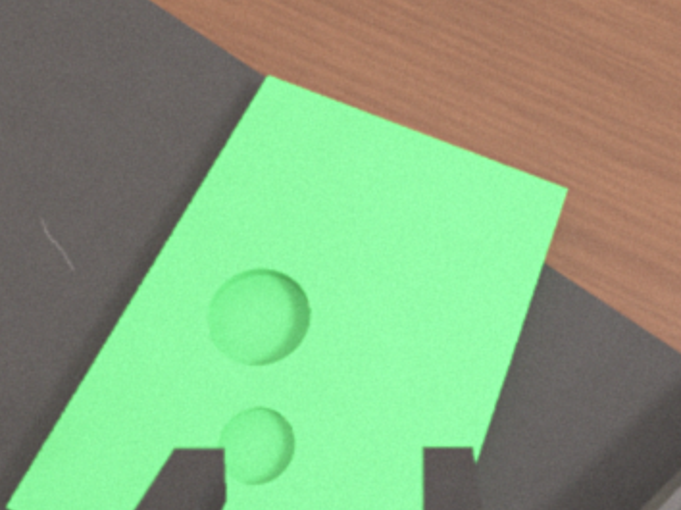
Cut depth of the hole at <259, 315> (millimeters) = 7
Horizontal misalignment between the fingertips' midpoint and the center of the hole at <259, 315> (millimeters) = 79
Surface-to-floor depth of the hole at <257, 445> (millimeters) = 4
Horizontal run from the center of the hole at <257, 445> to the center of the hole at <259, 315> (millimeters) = 47
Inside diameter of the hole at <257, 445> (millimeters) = 26
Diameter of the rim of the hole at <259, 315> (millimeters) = 38
